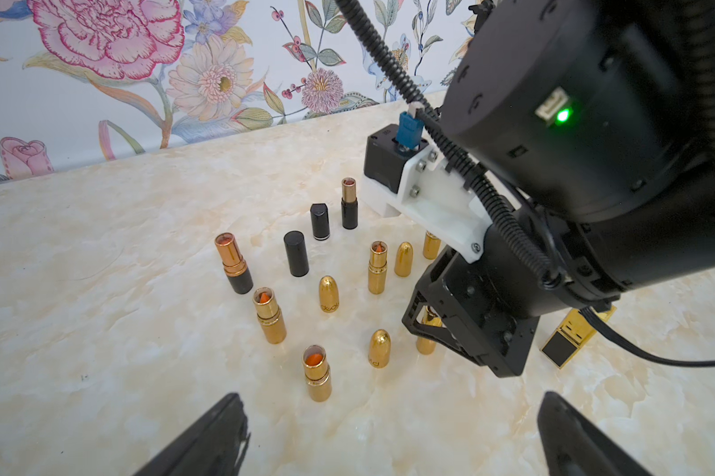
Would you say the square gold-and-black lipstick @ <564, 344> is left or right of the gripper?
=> My answer: right.
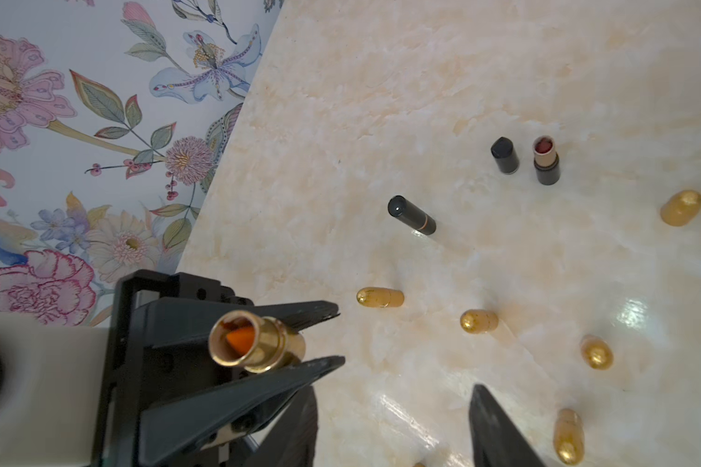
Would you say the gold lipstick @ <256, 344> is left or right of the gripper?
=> My answer: left.
